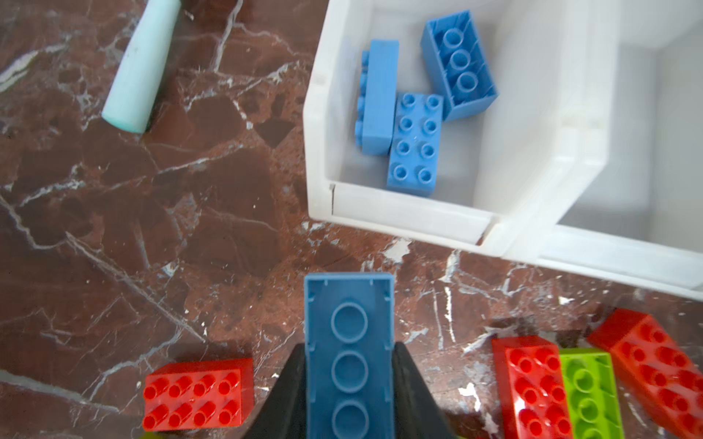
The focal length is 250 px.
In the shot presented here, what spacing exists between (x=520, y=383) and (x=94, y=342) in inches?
11.69

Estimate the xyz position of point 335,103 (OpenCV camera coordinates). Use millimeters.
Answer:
(-8, -57, 131)

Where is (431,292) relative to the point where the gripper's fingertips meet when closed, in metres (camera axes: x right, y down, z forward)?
(0.059, -0.001, 0.082)

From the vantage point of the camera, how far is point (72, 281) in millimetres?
191

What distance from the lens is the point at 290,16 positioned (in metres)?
0.208

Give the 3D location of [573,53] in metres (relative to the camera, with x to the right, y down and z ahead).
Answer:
(0.099, -0.068, 0.109)

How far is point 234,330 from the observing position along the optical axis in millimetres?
180

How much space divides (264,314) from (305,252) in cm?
5.1

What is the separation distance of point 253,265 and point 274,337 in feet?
0.167

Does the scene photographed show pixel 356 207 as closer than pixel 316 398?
No

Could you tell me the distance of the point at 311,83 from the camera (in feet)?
0.377

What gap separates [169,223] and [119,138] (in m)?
0.082

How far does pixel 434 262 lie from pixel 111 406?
253 mm

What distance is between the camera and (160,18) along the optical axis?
7.26 inches

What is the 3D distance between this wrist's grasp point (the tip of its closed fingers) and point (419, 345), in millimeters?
98

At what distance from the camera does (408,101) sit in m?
0.167

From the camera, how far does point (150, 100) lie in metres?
0.191

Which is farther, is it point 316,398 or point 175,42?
point 175,42

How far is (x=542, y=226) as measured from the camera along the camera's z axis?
0.126 metres

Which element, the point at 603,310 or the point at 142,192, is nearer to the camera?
the point at 603,310

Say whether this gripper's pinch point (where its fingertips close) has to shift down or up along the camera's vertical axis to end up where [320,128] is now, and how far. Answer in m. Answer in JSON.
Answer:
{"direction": "up", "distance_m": 0.091}

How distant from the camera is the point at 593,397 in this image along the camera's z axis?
153mm

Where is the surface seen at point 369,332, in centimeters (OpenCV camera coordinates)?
(0.7, 3.7, 8.5)

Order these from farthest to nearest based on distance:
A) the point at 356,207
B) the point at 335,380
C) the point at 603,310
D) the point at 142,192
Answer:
the point at 142,192 > the point at 603,310 > the point at 356,207 > the point at 335,380

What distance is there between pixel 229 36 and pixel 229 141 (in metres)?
0.087

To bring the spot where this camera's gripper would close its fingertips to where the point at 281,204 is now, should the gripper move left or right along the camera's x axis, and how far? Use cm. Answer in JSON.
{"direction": "left", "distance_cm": 5.2}

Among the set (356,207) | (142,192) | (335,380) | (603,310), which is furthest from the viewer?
(142,192)
